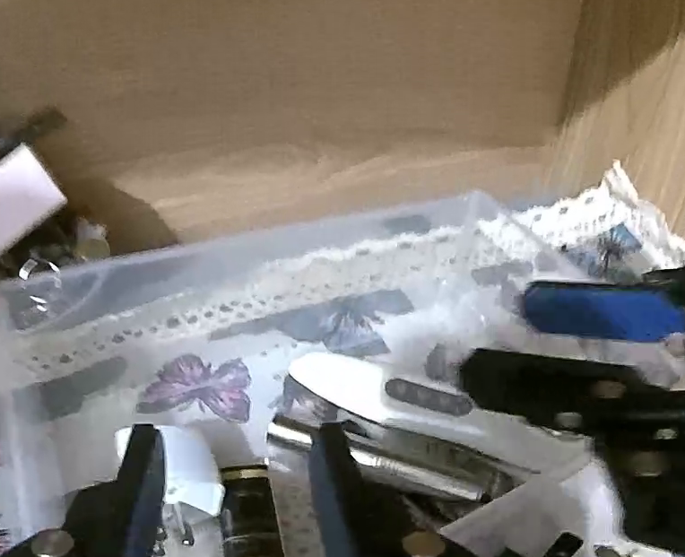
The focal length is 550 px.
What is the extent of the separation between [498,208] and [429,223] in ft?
0.133

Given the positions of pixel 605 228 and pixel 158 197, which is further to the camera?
pixel 605 228

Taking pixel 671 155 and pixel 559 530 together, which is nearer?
pixel 559 530

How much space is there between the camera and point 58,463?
8.29 inches

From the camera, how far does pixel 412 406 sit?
24.4cm

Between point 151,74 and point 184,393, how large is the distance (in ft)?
0.592

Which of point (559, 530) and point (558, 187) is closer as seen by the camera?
point (559, 530)

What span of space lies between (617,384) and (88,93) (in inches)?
11.40

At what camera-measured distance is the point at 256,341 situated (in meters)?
0.292

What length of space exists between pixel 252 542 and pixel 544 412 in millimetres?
121

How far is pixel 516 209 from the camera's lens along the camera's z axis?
0.428 m

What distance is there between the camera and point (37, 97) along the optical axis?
0.850 ft

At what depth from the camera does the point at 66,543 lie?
66 mm

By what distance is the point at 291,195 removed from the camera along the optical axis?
38.9 centimetres

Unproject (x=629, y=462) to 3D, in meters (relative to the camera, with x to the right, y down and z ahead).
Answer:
(0.061, 0.036, 0.098)

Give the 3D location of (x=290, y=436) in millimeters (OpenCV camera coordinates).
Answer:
(-21, 68, 232)

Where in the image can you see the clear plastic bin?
(79,297)

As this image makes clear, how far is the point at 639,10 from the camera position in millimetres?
369
